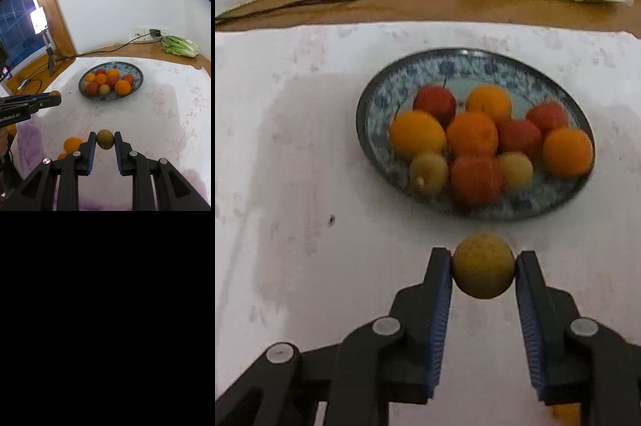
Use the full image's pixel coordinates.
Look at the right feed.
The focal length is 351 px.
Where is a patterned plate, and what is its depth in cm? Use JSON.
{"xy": [380, 99], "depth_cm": 25.3}
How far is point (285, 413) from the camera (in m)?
0.05
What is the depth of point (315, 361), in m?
0.07
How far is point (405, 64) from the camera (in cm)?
27.7
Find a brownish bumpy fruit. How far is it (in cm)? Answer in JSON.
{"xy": [483, 266], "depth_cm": 11.1}
